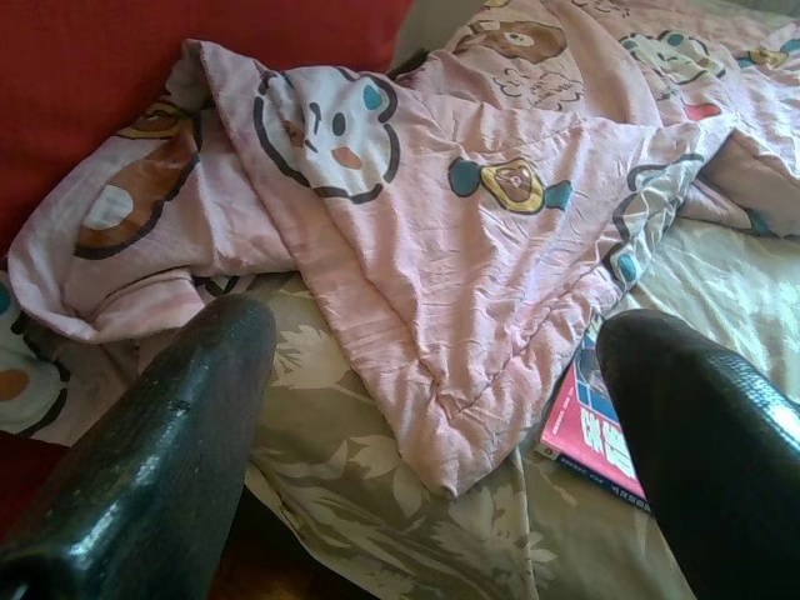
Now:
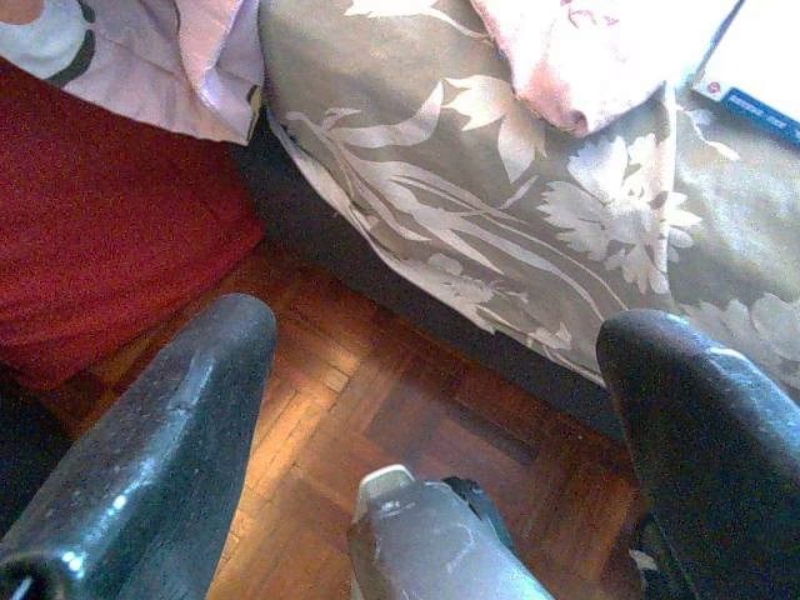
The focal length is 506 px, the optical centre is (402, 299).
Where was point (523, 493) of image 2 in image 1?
out of view
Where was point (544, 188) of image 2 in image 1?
[433, 524]
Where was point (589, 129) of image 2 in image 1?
[455, 495]
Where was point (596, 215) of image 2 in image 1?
[477, 548]
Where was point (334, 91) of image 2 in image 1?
[264, 438]
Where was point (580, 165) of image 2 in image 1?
[458, 509]
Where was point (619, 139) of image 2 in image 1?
[485, 489]
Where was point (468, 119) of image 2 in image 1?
[368, 470]
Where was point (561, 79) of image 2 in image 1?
[431, 457]
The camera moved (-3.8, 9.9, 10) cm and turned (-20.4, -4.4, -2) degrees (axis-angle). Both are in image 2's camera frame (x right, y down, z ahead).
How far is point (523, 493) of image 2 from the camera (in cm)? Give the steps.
Same point in image 1: out of view, so can't triangulate
Depth: about 61.1 cm
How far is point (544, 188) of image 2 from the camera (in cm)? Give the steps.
Same point in image 1: (433, 524)
Lens distortion: small
Corrected for the turn = (433, 524) rotated by (20.4, 4.4, 2) degrees = (464, 333)
Parallax in y = 333 - 188 = 145 px
Pixels from centre = 333 - 299 = 34 px
Depth = (focal length * move down - pixels from centre * move ahead) / parallax = (506 * 9.9 - 34 * 10) / 145 = (5009.4 - 340) / 145 = 4669.4 / 145 = 32.2 cm
